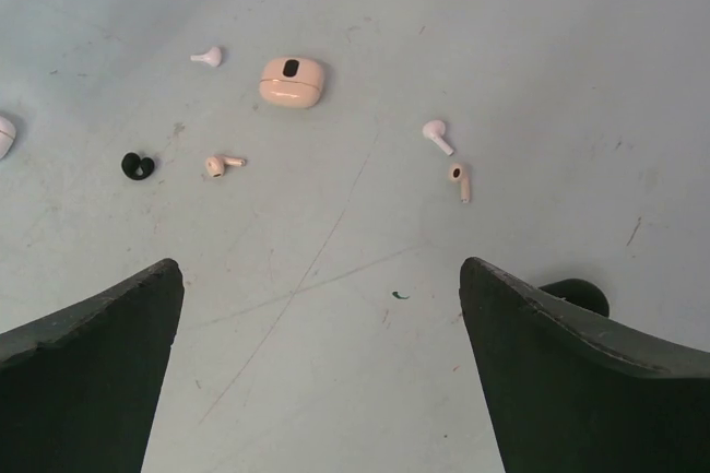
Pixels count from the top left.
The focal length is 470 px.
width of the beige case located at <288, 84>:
53 millimeters
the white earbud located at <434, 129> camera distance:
383 millimeters
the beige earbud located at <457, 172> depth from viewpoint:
367 millimeters
